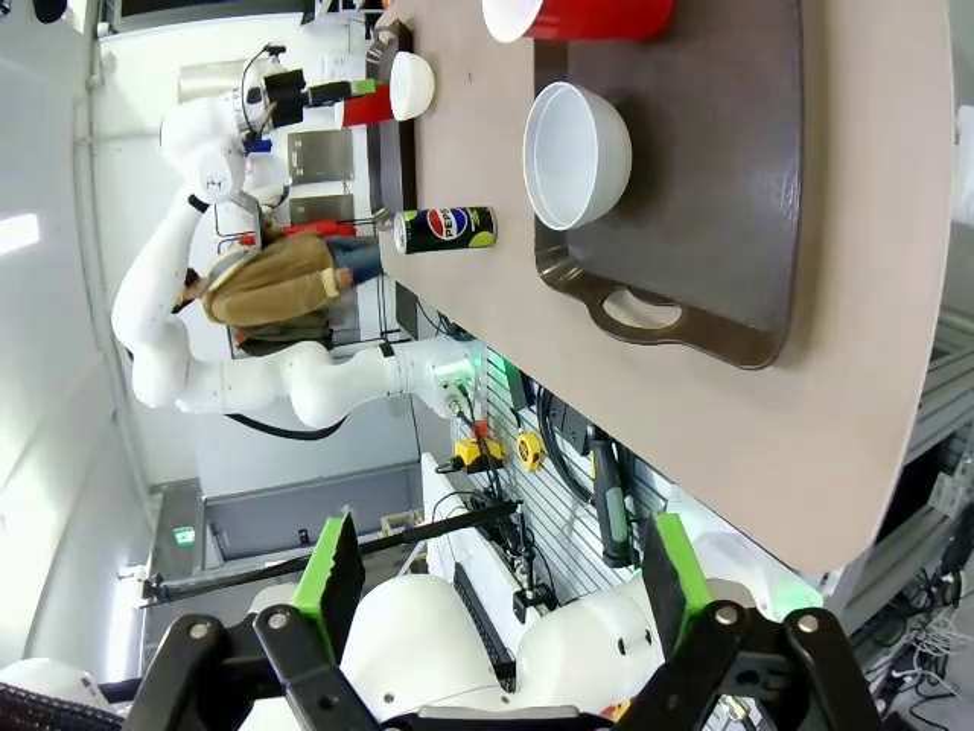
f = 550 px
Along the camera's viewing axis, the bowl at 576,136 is 41 cm out.
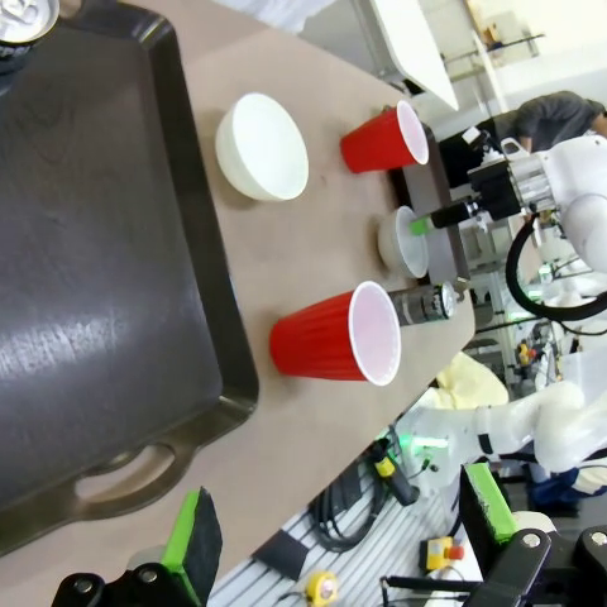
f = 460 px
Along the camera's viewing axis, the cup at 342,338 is 39 cm out.
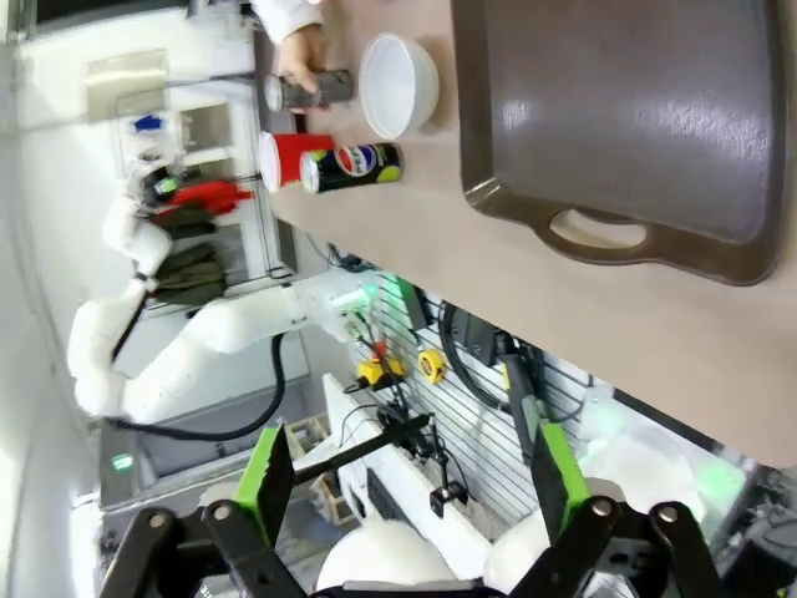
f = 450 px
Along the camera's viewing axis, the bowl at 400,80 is 48 cm out.
